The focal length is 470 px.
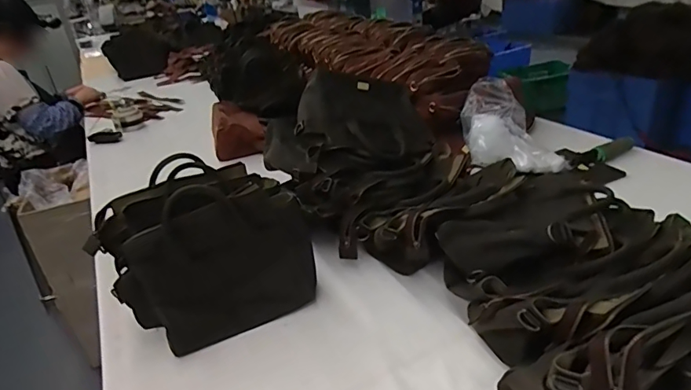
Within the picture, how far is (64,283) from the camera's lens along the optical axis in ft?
5.304

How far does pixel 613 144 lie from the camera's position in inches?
44.15

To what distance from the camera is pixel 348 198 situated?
85.7 cm

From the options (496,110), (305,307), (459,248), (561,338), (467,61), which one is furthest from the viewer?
(467,61)

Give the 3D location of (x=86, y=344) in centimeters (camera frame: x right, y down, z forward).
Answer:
(-94.5, 54.3, 171.1)

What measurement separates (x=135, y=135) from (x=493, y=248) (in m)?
1.494

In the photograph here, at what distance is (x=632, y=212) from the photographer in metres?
0.685

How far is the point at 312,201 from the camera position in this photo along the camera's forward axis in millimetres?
846

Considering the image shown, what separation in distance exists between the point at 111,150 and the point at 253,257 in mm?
1178

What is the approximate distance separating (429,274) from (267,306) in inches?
11.22

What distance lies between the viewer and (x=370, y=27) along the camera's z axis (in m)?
1.763

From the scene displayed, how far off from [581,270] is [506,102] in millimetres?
676

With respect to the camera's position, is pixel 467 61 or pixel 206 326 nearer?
pixel 206 326

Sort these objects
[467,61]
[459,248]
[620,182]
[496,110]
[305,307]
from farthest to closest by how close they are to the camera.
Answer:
1. [467,61]
2. [496,110]
3. [620,182]
4. [305,307]
5. [459,248]

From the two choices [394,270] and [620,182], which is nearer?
[394,270]

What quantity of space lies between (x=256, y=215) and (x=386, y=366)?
0.300 metres

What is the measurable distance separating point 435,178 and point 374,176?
0.121 meters

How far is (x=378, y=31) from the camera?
5.497 feet

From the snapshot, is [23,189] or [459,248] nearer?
[459,248]

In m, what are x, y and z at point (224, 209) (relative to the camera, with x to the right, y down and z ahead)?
(-0.188, 0.023, 0.730)

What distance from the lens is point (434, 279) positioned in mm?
816

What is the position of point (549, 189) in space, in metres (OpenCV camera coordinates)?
(0.351, -0.009, 0.806)

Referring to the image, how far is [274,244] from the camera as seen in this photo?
2.500ft
